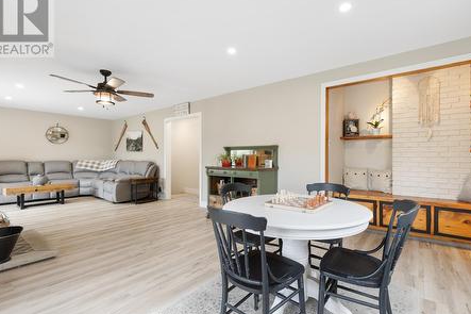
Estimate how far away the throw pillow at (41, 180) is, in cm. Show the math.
Opposite edges: (31, 181), (49, 181)
True size ~ 41.9 cm
Apparent size = 49 - 31 = 18 px
Focal length ~ 230 px
Depth = focal length * true size / apparent size = 230 * 41.9 / 18 = 535.4 cm
